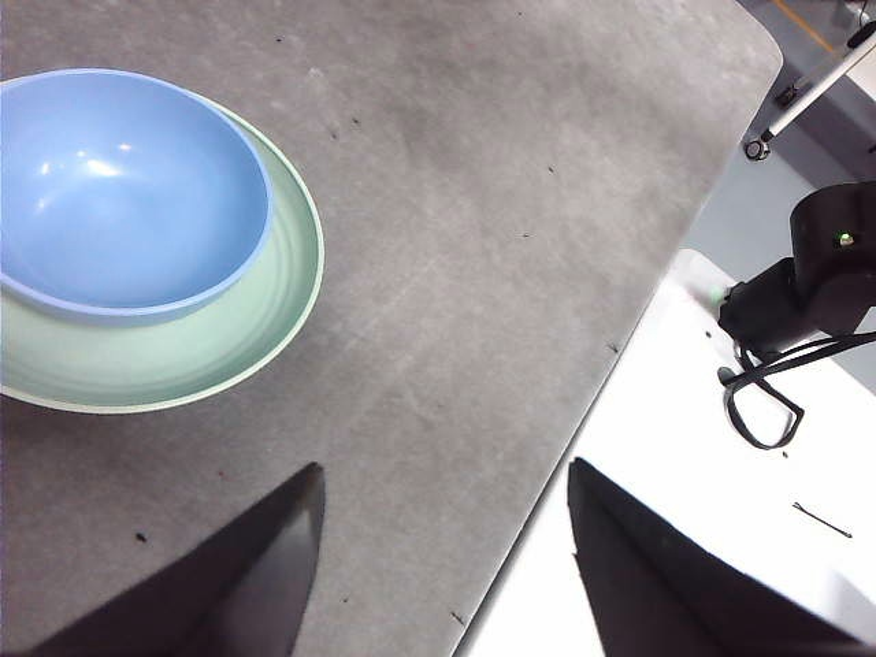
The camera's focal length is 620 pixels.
From the hand's current position, the blue bowl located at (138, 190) is to the left.
The left-right offset of the green plate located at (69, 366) with respect to the end effector is 15.9 cm to the left.
The forward offset of the blue bowl from the gripper's fingertips along the tool axis is 20.9 cm.
The tool-frame vertical offset from the gripper line to the blue bowl comes out to 2.7 cm up.
